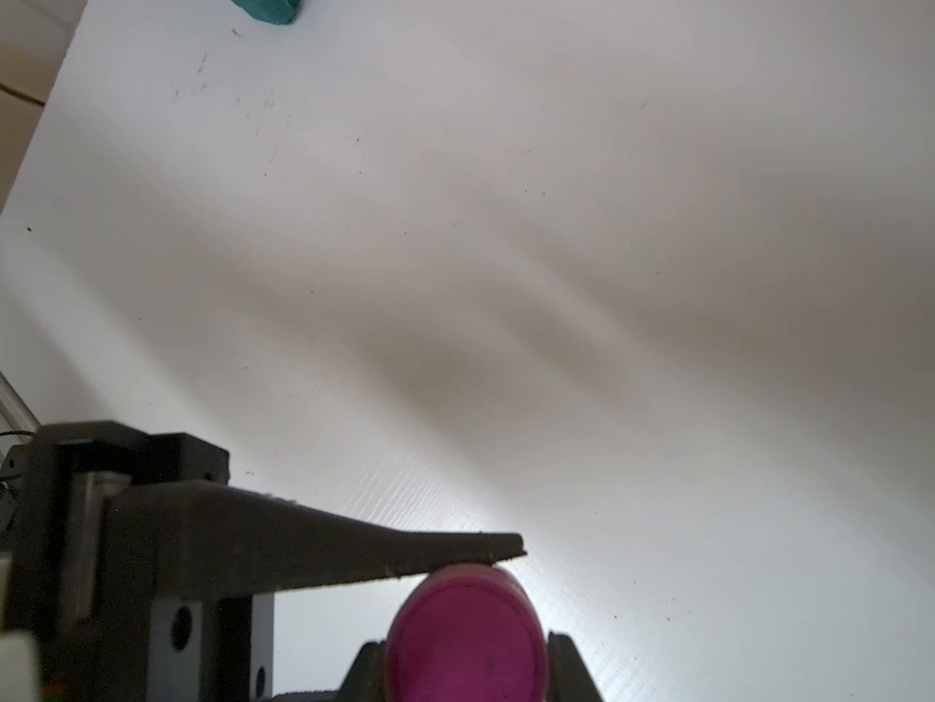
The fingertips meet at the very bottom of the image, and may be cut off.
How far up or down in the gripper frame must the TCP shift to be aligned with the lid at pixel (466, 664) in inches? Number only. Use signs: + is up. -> +0.5
